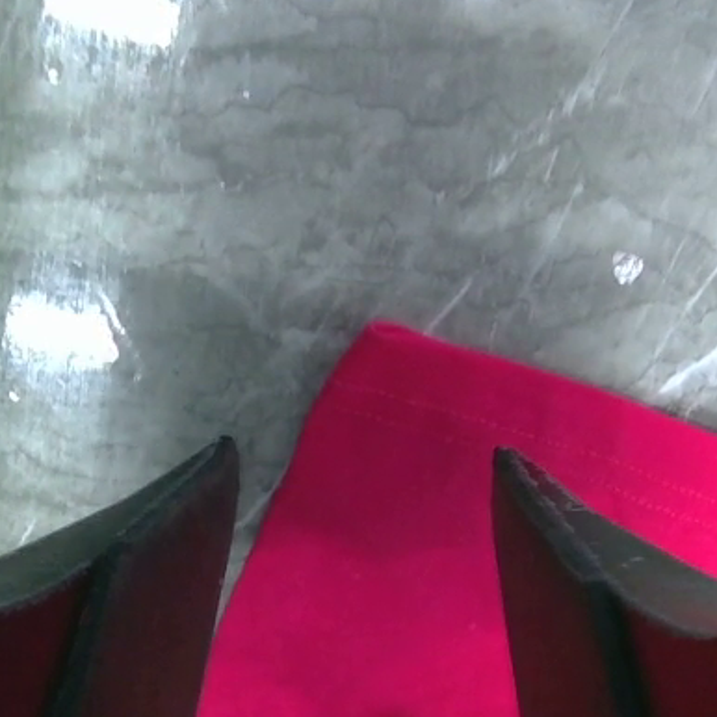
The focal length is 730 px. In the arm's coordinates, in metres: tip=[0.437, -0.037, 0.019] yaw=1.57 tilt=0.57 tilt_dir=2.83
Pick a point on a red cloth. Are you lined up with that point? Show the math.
Red cloth: at (359, 690)
Spot straight below the gripper: (357, 447)
Error right in the image: about -0.001 m
Error up in the image: about -0.063 m
Image right, in the arm's axes = (cos(yaw), sin(yaw)) = (cos(1.57), sin(1.57)) = (0.001, 1.000)
Image up, in the arm's axes = (-sin(yaw), cos(yaw)) = (-1.000, 0.001)
Move = error right * image right + error up * image up = -0.001 * (0.001, 1.000) + (-0.063) * (-1.000, 0.001) = (0.063, -0.001) m
Target = tip + move = (0.437, -0.037) + (0.063, -0.001) = (0.500, -0.038) m
Length of the move = sqrt(0.063^2 + (-0.001)^2) = 0.063 m
Lined up (within 0.02 m)? 0.063 >= 0.02, so no
